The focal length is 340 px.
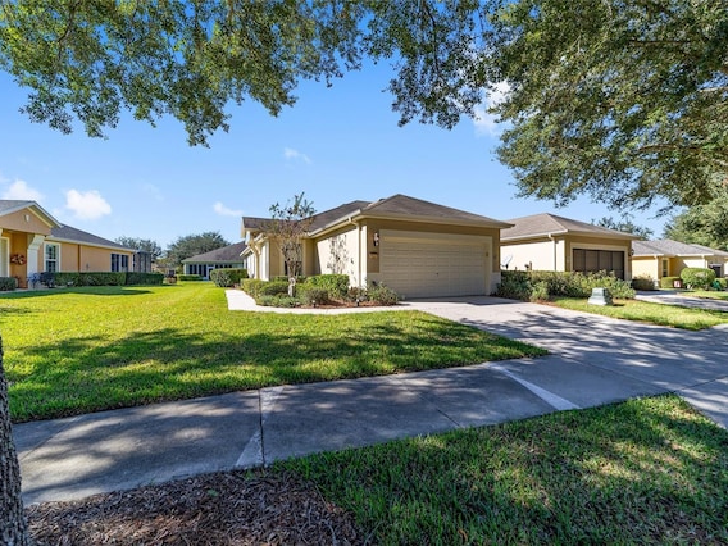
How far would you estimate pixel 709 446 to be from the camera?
2767 mm

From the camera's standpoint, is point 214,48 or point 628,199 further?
point 628,199

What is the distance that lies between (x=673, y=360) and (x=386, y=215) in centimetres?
872

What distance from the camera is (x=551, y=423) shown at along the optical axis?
316 centimetres

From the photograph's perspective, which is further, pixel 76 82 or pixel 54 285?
pixel 54 285

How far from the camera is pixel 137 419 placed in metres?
3.37

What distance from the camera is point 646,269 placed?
2578cm

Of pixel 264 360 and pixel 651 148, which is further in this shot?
pixel 651 148

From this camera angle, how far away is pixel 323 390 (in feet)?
13.3

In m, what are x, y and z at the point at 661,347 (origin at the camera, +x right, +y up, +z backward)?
(5.57, -1.40, -6.04)

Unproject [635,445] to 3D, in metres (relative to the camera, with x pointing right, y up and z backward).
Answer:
(2.33, -1.48, -2.78)

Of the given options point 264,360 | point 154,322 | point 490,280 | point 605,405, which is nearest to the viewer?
point 605,405

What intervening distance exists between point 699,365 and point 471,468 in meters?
5.10

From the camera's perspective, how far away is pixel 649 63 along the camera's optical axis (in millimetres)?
6678

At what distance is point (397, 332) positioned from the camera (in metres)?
7.07

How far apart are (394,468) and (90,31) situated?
9352 mm

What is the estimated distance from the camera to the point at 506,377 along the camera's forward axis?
4493mm

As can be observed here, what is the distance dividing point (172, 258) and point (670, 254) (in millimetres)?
65556

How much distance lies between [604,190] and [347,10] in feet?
28.8

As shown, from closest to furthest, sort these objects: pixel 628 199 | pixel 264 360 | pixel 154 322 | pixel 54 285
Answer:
pixel 264 360
pixel 154 322
pixel 628 199
pixel 54 285

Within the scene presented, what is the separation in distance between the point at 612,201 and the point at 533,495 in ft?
37.4

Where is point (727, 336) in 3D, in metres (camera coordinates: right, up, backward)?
(7.93, -1.38, -6.99)

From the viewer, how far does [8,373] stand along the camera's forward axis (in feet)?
15.4
